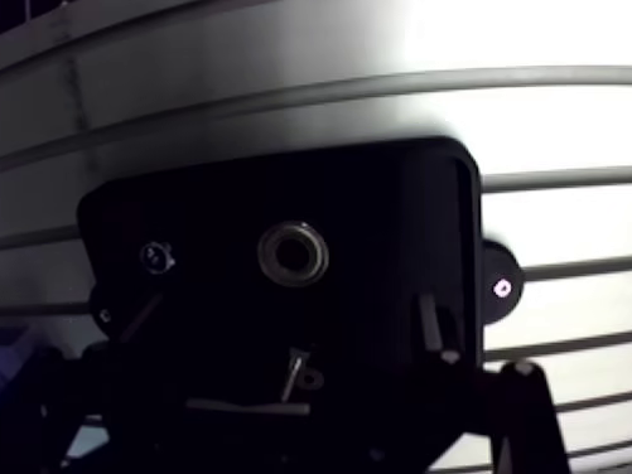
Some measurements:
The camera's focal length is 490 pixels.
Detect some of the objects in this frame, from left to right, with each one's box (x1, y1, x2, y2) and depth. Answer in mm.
- metal bolt: [140, 242, 175, 275], 226 mm
- metal ring: [257, 222, 329, 287], 225 mm
- metal bolt: [280, 348, 309, 403], 246 mm
- metal bolt: [493, 279, 512, 299], 232 mm

